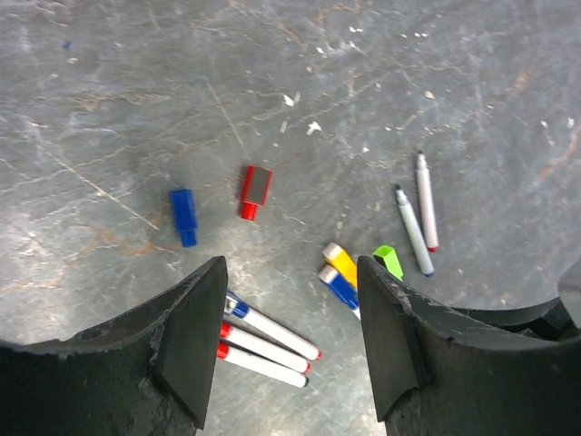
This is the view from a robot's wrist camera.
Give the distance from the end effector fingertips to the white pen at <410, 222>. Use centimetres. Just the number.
16.5
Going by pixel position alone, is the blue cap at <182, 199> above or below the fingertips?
above
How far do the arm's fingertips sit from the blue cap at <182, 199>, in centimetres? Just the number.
8.4
